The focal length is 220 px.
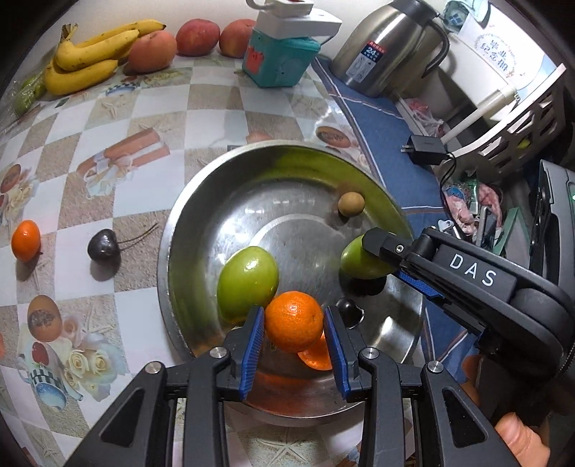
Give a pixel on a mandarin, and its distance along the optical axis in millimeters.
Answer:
(294, 320), 116 millimeters

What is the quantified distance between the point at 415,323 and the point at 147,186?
0.911 ft

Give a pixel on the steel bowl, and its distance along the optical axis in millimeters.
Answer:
[173,234], 126 millimeters

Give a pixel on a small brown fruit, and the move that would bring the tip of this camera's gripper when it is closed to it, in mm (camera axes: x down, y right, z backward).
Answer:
[351,204], offset (-82, 59, -75)

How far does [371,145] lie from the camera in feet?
0.943

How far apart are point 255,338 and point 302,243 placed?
11.6 centimetres

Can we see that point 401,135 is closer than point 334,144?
No

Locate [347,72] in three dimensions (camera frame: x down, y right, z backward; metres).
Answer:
(-0.359, 0.111, -0.318)

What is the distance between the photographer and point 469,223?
0.311 m

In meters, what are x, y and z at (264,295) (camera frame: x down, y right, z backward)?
(0.027, -0.017, -0.138)

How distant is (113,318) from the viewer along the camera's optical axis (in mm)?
120

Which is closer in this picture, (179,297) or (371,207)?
(179,297)

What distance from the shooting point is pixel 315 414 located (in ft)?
0.418

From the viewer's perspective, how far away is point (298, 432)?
141 mm

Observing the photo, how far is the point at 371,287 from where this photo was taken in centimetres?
19.1

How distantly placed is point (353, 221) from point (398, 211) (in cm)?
5.1

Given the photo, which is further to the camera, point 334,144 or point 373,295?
point 334,144

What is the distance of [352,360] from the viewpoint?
0.240 ft

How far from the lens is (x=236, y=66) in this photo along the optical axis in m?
0.243

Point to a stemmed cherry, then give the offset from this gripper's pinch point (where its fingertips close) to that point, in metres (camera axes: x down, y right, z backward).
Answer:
(102,245), offset (-0.040, -0.134, 0.016)

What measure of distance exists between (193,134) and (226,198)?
0.088m
